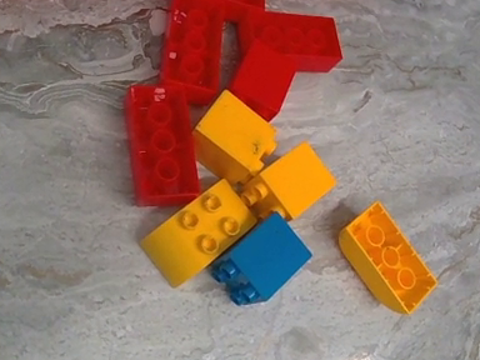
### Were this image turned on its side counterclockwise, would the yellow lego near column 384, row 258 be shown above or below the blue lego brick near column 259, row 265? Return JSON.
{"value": "above"}

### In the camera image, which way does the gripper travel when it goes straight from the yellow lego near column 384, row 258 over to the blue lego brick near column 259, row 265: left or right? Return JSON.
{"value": "left"}

